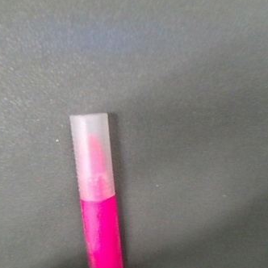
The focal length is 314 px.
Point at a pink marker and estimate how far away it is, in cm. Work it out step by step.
Location: (100, 249)
Edges: (85, 244), (120, 241)
Size in the image = sqrt((120 - 85)**2 + (244 - 241)**2) = 35 px
Real size ~ 1.6 cm
Depth = focal length * real size / size in the image = 314 * 1.6 / 35 = 14.4 cm
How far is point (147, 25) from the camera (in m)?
0.128
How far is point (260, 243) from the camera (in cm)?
15.4
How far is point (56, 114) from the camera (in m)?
0.135
